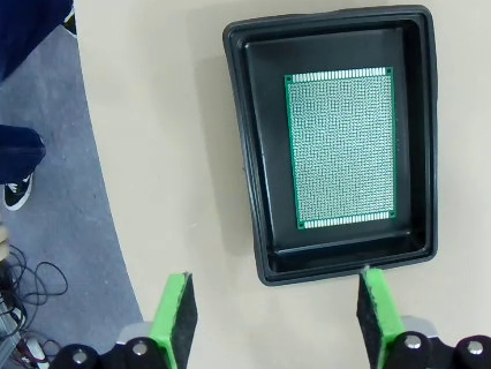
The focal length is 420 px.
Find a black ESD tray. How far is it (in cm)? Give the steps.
Pixel: (270, 47)
Edges: (243, 155), (436, 127)
Size in pixels = √((436 − 243)² + (155 − 127)²) = 195 px
Physical size ≈ 13.3 cm
Depth = focal length × physical size ÷ size in pixels = 420 × 13.3 ÷ 195 = 28.6 cm
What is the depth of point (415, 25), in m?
0.255
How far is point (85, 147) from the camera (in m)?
1.163
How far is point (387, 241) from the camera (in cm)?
31.9
